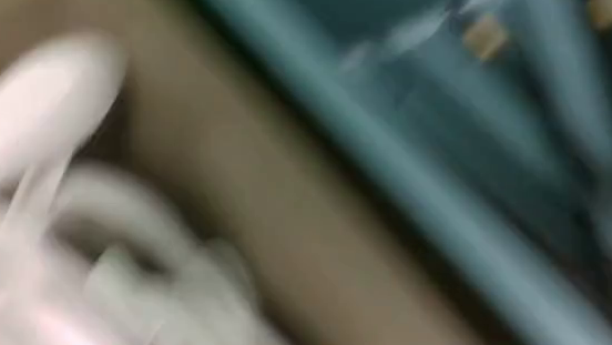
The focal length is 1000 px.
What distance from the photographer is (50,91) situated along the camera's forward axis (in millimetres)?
328

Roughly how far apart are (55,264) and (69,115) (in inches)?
2.72

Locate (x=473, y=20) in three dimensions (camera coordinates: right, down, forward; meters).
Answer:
(0.079, -0.071, 0.475)

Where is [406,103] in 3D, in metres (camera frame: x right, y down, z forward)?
(0.044, -0.030, 0.444)

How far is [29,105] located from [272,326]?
110 millimetres

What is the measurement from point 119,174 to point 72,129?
0.065 meters

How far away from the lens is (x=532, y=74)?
0.455 metres

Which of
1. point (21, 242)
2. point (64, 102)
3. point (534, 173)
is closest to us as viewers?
point (21, 242)

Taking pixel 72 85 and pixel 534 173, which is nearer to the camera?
pixel 72 85

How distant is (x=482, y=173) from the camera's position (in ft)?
1.386

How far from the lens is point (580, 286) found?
38.9 cm

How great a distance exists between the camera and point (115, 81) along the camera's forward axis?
13.72 inches

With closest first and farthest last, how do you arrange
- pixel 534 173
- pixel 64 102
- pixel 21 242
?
pixel 21 242 → pixel 64 102 → pixel 534 173

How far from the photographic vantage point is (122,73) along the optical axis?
0.357 metres

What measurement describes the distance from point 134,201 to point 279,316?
6.4 cm

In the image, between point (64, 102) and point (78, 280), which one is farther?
point (64, 102)

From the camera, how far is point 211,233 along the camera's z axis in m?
0.364

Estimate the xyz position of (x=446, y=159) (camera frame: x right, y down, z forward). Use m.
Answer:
(0.059, -0.006, 0.426)

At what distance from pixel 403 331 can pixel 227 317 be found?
5.8 cm

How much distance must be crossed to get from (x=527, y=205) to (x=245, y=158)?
13.8cm

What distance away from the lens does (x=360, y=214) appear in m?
0.302

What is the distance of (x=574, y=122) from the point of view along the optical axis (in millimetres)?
439
